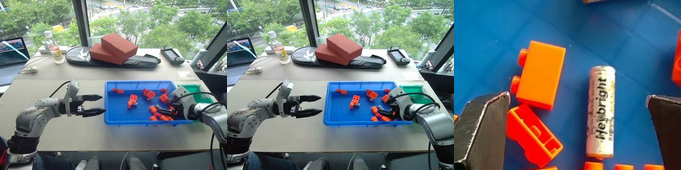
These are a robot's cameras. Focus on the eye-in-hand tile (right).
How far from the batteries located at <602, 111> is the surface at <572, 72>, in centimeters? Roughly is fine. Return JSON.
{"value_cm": 3}
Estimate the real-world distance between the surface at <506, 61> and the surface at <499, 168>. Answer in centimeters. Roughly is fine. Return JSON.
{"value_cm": 10}
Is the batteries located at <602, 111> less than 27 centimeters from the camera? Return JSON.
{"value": true}
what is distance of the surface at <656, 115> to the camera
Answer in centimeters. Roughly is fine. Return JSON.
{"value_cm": 10}
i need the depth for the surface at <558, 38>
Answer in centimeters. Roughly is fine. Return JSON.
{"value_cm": 18}
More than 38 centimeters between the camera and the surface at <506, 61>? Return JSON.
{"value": false}
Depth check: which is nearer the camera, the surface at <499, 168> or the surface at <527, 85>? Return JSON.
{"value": "surface at <499, 168>"}
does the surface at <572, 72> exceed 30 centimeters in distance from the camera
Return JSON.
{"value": false}
